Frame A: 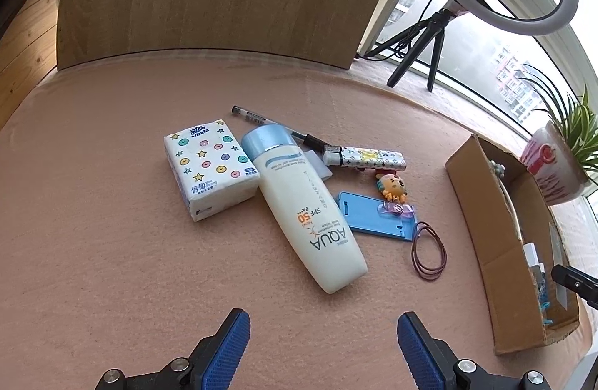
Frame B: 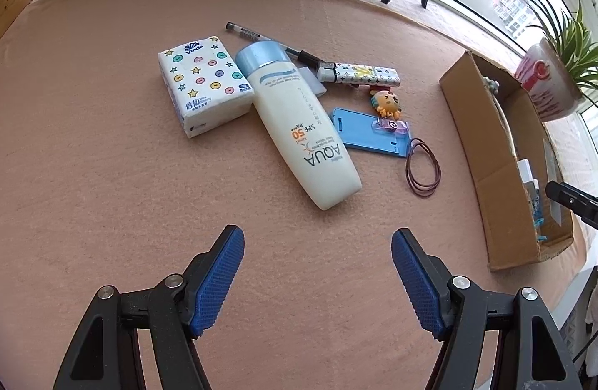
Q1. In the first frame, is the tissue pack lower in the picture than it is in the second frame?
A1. yes

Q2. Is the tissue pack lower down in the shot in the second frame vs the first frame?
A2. no

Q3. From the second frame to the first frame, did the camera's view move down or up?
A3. up

